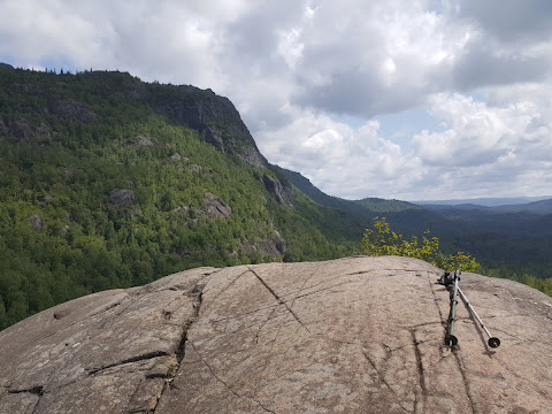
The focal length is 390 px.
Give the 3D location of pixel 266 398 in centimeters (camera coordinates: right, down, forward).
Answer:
(-16, 324, 661)

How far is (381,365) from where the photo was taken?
22.3ft

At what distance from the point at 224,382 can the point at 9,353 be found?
27.9ft

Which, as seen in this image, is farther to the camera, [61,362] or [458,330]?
[61,362]

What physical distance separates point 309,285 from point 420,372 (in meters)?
4.34

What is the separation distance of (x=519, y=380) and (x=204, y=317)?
698cm

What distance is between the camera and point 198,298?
37.4ft

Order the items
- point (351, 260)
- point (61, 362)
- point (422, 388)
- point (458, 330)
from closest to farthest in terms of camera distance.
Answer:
point (422, 388) → point (458, 330) → point (61, 362) → point (351, 260)

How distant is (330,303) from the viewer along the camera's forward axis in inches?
357

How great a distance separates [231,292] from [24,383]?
17.2ft

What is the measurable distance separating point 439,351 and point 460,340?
60 centimetres

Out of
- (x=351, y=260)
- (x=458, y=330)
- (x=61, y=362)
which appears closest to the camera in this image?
(x=458, y=330)

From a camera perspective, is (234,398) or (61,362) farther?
(61,362)

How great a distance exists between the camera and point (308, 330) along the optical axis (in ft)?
26.8

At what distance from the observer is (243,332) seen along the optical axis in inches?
350

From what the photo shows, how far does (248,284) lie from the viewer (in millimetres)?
11471

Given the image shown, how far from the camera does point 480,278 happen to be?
417 inches

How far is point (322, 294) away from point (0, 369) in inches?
353

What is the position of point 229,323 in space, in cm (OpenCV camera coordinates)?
(-111, 284, 951)

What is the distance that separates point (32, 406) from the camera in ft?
28.4

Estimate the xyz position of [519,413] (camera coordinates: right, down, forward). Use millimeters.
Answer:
(3529, 3007, 5498)

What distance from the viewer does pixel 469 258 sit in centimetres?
2953

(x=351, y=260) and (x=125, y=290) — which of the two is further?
(x=125, y=290)
